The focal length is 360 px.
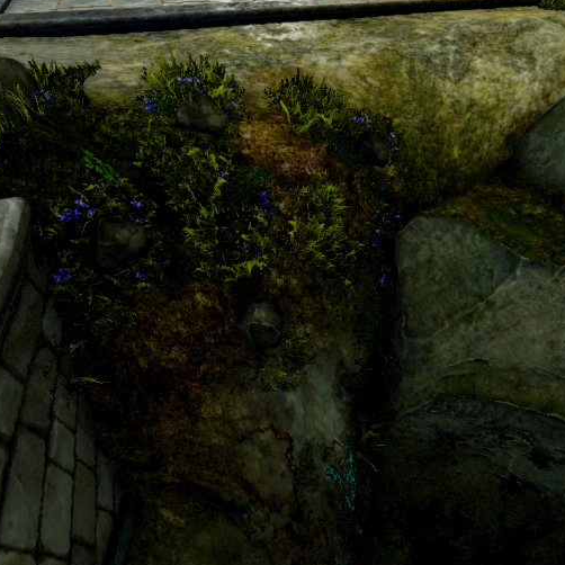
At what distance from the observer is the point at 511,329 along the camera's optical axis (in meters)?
4.98

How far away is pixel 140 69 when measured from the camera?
20.5 ft

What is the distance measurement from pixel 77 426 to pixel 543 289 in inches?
230

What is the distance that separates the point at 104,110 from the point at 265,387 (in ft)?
13.9

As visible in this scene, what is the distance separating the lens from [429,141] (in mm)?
6582

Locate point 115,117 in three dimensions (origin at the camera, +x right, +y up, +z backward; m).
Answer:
(-2.15, 2.13, -4.95)

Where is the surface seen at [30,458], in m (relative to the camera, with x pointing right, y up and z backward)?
(-1.92, -1.36, -2.89)

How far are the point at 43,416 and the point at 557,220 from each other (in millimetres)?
6907

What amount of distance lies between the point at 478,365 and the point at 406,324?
1.28 meters

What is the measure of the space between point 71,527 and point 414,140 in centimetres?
715

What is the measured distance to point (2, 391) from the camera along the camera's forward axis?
2793 mm

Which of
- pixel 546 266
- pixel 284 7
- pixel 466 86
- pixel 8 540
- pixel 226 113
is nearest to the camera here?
pixel 8 540

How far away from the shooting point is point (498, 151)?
663 cm

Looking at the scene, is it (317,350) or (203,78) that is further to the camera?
(203,78)

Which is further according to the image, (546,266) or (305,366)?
(305,366)

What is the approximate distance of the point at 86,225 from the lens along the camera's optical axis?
434cm

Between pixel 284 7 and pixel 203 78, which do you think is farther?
pixel 284 7

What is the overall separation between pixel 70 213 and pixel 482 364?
5.91 m

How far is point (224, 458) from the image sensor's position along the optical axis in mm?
5319

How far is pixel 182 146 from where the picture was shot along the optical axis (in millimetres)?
5123

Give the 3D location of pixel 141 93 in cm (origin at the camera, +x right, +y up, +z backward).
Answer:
(-205, 277, -559)

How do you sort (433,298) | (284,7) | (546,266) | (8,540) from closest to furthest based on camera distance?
(8,540) < (546,266) < (433,298) < (284,7)

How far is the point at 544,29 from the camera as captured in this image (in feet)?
22.7
